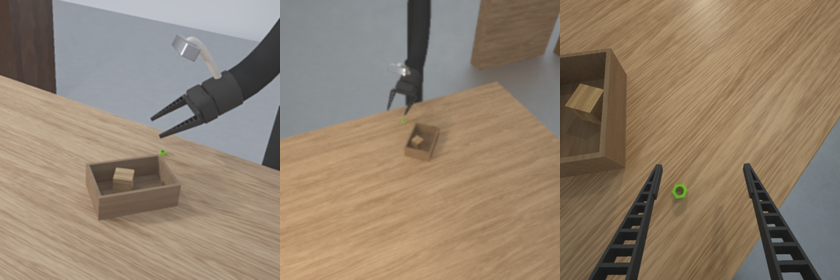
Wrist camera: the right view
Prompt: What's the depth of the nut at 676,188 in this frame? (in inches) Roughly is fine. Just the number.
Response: 7

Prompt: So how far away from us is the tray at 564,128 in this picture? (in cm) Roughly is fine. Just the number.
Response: 21

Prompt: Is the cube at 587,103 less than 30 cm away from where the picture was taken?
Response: yes

